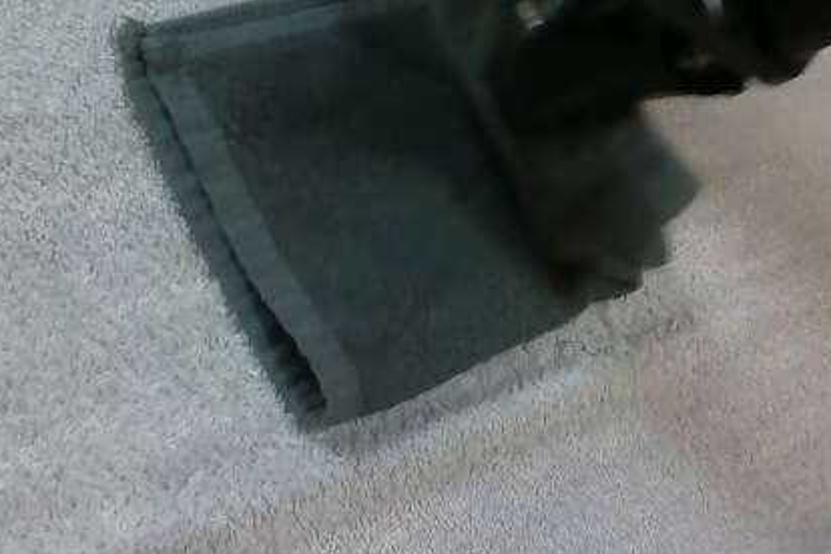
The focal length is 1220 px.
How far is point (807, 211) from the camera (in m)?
0.544
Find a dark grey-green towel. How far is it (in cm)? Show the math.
Location: (326, 155)
Edges: (270, 0), (463, 370)
Apparent span = sqrt((463 - 270)^2 + (370 - 0)^2) = 417 px
Actual span: about 14.1 cm
Distance from the camera = focal length * actual span / apparent span = 1220 * 14.1 / 417 = 41.3 cm
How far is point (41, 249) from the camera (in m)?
0.345
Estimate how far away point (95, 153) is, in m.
0.363
